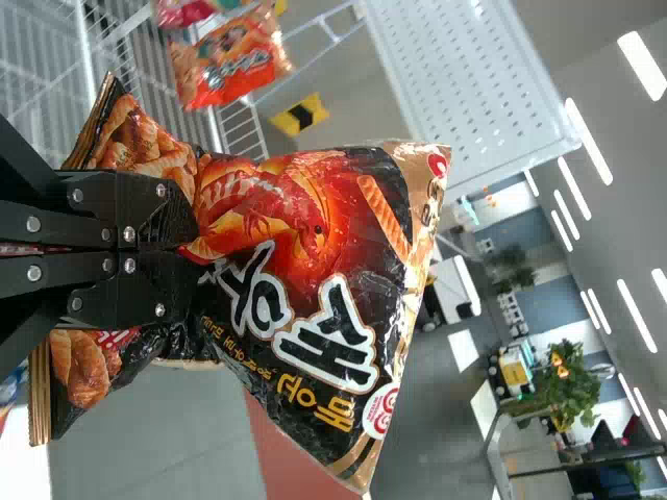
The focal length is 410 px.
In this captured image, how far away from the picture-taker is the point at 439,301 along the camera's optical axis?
15.022 ft

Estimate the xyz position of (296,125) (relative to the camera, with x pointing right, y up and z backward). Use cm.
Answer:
(-20.5, 60.3, -202.2)

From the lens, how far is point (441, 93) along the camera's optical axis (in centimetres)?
59.6

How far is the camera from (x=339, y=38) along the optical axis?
1.741 meters

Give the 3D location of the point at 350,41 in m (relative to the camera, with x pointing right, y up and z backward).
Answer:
(0.057, 0.943, -1.860)

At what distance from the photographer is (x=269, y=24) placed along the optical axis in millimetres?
728

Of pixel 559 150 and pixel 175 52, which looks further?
pixel 175 52

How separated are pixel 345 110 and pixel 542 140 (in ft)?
5.042

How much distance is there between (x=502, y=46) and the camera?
56.9 cm

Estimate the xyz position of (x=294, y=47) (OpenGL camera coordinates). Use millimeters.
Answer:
(-215, 990, -2013)

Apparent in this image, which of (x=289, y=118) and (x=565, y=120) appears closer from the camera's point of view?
(x=565, y=120)

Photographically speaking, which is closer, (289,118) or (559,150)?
(559,150)

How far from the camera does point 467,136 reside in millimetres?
571

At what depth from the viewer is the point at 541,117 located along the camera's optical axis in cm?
53.4

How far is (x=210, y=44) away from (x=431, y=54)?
0.395 m

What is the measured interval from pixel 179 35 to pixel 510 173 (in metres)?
0.670

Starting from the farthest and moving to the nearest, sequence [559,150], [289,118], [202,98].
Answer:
1. [289,118]
2. [202,98]
3. [559,150]

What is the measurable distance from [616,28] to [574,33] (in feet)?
0.799

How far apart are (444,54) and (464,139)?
0.139 meters

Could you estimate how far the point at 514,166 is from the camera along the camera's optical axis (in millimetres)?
540

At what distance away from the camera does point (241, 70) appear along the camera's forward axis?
71.6 centimetres

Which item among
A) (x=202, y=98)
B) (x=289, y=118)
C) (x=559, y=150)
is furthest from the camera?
(x=289, y=118)

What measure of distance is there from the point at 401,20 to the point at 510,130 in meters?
0.257
